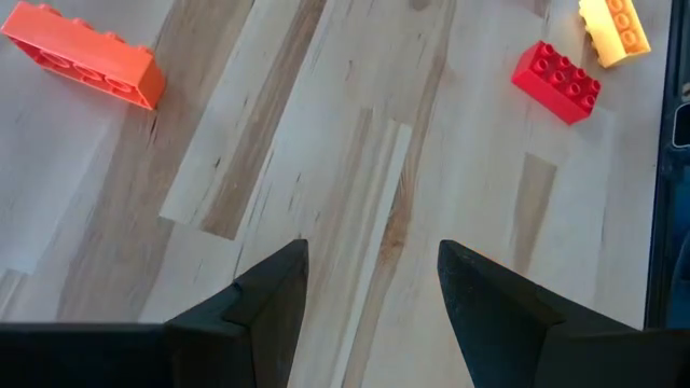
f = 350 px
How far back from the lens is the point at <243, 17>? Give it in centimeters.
about 22.9 centimeters
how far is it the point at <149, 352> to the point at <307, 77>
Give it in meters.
about 0.221 meters
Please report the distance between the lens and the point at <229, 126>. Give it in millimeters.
about 215 millimeters
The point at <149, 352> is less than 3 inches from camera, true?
yes
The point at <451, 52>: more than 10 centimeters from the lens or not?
yes
